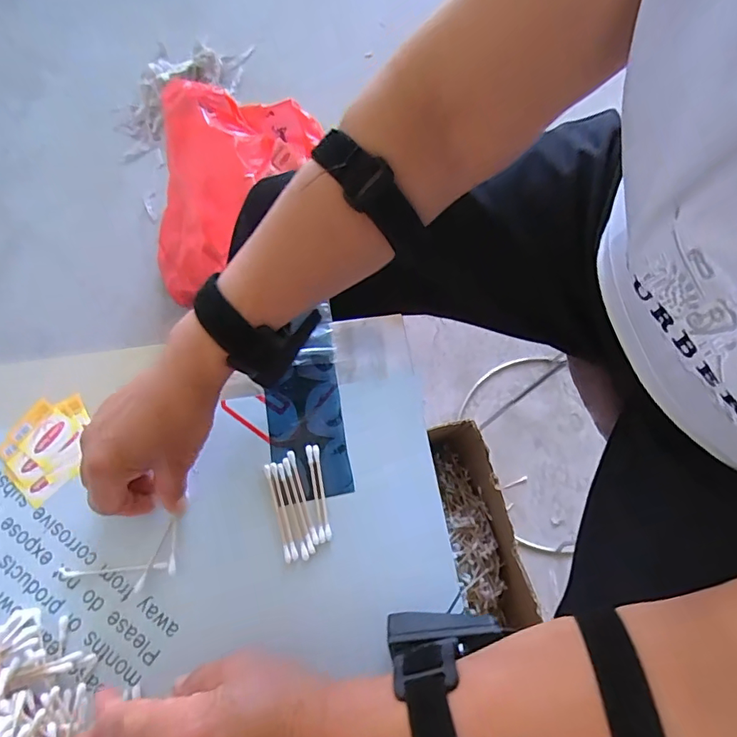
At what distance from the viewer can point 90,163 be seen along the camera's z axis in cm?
100.6

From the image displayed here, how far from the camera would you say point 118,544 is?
1.093 feet

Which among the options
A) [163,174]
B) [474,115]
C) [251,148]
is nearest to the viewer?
[474,115]

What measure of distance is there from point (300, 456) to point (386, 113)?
23.9cm

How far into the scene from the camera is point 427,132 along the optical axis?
0.251 metres

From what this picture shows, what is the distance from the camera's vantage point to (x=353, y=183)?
25.7 centimetres

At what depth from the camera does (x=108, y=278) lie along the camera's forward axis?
1.218 m

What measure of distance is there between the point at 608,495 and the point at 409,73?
0.345 metres

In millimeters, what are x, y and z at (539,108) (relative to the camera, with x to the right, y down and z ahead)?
(84, -127, 242)

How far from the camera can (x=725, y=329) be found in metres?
0.206

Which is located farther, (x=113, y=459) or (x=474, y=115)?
(x=113, y=459)

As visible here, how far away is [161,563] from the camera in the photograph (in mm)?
329

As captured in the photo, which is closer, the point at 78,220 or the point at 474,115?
the point at 474,115

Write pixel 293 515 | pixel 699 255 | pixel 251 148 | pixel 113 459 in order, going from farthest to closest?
pixel 251 148 → pixel 293 515 → pixel 113 459 → pixel 699 255

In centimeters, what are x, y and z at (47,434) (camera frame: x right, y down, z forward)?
(-25.1, 5.2, 35.8)

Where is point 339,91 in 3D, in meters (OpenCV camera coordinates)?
(-0.085, -0.785, 1.384)

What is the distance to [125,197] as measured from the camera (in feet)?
3.545

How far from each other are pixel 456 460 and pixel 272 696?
57.4 centimetres

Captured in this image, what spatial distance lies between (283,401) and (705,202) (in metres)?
0.293

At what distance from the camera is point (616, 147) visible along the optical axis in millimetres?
382

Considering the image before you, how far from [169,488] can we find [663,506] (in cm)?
37.2

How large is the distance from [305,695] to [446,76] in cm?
32.6

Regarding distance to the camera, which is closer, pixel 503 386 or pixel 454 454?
pixel 454 454
